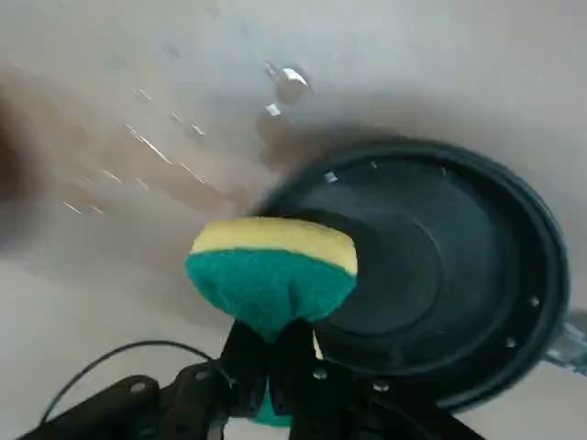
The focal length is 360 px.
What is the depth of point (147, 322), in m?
0.247
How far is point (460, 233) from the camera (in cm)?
18.5
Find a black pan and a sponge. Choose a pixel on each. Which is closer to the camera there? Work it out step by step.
Black pan: pixel (455, 307), depth ≈ 20.1 cm
Sponge: pixel (273, 272), depth ≈ 13.6 cm
Compare the depths: 13.6 < 20.1
Closer: sponge
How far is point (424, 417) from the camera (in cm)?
8.6
